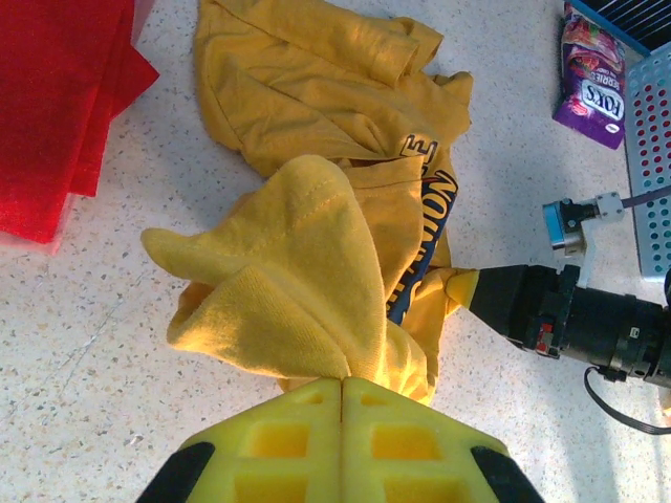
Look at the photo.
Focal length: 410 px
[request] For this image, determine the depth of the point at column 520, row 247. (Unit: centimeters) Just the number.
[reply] 45
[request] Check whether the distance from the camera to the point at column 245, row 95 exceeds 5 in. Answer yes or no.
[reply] yes
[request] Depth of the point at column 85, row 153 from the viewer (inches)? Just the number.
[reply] 9
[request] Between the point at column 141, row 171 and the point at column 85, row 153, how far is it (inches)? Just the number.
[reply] 2
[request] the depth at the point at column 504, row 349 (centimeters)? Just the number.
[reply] 42
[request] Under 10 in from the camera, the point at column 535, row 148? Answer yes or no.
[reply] no
